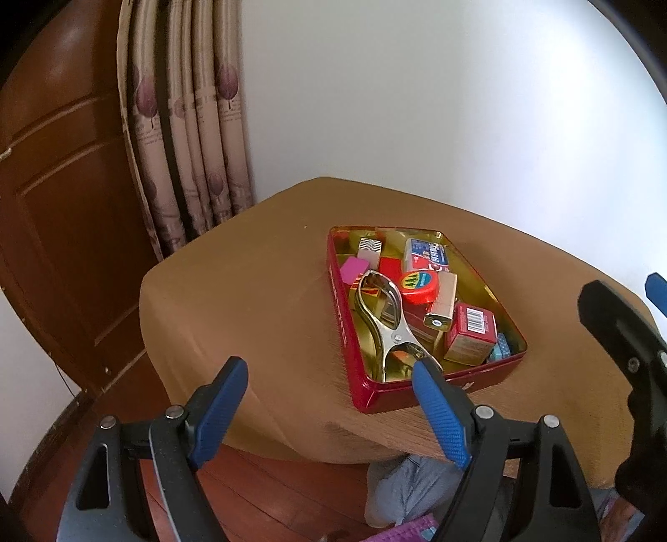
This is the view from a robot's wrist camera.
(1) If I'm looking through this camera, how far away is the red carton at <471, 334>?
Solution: The red carton at <471, 334> sits about 20 cm away.
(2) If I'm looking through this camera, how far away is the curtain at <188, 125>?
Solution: The curtain at <188, 125> sits about 58 cm away.
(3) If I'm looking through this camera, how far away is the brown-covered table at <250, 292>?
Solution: The brown-covered table at <250, 292> sits about 32 cm away.
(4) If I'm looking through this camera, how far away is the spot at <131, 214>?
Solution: The spot at <131, 214> sits about 59 cm away.
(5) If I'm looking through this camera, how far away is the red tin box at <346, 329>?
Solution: The red tin box at <346, 329> sits about 22 cm away.
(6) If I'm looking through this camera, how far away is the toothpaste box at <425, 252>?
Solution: The toothpaste box at <425, 252> sits about 33 cm away.
